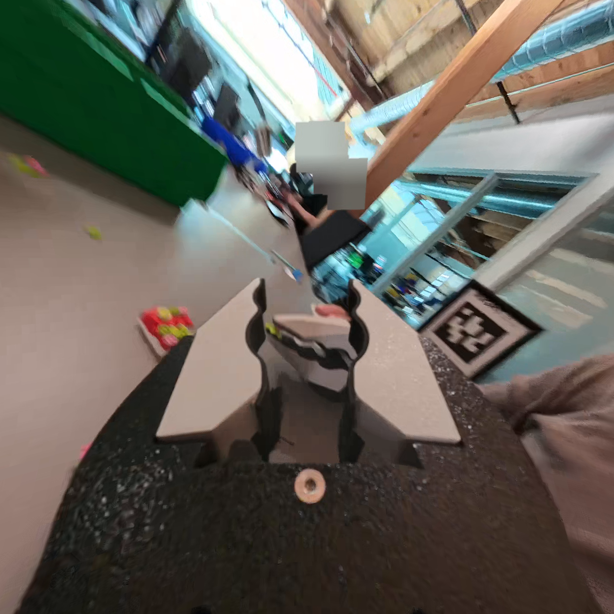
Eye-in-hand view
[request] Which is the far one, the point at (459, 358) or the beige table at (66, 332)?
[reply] the point at (459, 358)
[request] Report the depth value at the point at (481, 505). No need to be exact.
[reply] 2 in
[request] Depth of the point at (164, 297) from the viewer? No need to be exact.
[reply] 9 in
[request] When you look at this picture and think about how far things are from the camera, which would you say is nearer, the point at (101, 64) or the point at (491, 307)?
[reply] the point at (101, 64)
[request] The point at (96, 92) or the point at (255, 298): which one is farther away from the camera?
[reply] the point at (96, 92)
